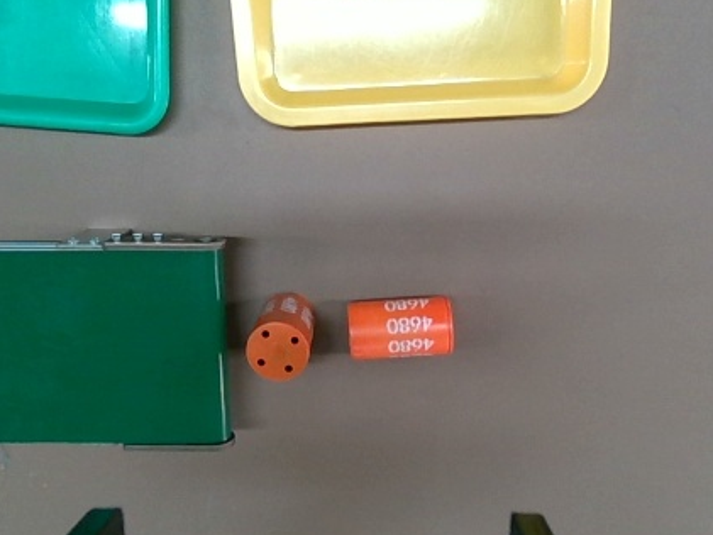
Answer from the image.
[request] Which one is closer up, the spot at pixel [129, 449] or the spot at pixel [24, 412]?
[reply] The spot at pixel [24, 412], by the look of it.
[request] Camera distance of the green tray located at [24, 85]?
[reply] Estimated at 0.496 meters.
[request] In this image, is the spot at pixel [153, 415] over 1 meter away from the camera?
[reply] nope
